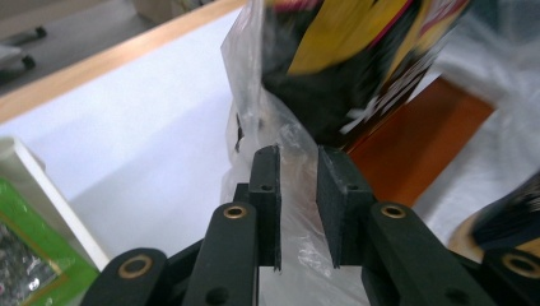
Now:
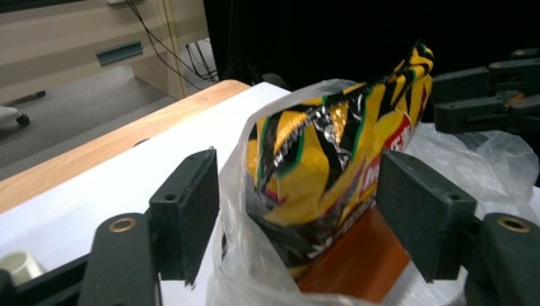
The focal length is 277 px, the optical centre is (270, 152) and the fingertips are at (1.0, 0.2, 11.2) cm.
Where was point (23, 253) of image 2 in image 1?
[11, 138]
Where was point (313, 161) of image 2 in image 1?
out of view
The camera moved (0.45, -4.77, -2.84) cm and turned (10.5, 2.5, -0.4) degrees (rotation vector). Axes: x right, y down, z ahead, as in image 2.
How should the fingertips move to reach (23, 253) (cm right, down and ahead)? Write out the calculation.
Same point in image 1: (11, 138)
Lens distortion: small
With the camera's turn undone = (11, 138) rotated by (-10.5, -2.5, 0.4) degrees = (-15, 188)
Parallax in y = 188 - 253 = -65 px
Pixels from centre = 188 - 152 = 36 px
Depth = (focal length × move down - pixels from centre × move ahead) / parallax = (277 × (-4.77) - 36 × (-2.84)) / (-65) = (-1321.29 - (-102.24)) / (-65) = -1219.05 / (-65) = 18.8 cm
Right of the camera = (x - centre x) × depth / focal length = (23 - 270) × 18.8 / 277 = -16.8 cm
Down from the camera = (y - centre y) × depth / focal length = (253 - 152) × 18.8 / 277 = 6.9 cm
From the fingertips = (right, down, depth) - fingertips = (-16.8, 6.9, 18.8) - (1.0, 0.2, 11.2) = (-17.8, 6.7, 7.6) cm
Between the fingers? no
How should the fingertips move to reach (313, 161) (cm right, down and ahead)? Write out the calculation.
Same point in image 1: out of view, so can't triangulate
Estimated depth ≈ 12.0 cm
Right of the camera = (x - centre x) × depth / focal length = (313 - 270) × 12.0 / 277 = 1.9 cm
Down from the camera = (y - centre y) × depth / focal length = (161 - 152) × 12.0 / 277 = 0.4 cm
From the fingertips = (right, down, depth) - fingertips = (1.9, 0.4, 12.0) - (1.0, 0.2, 11.2) = (0.9, 0.2, 0.8) cm
Between the fingers? maybe
